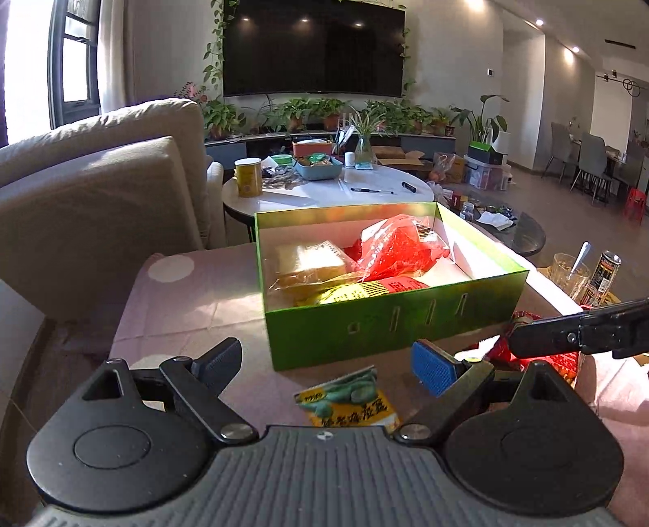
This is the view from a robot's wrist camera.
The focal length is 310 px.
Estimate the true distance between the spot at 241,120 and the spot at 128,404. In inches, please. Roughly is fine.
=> roughly 99 inches
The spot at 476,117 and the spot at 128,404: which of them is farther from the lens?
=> the spot at 476,117
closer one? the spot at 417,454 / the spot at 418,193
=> the spot at 417,454
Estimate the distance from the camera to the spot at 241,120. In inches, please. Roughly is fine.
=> roughly 87 inches
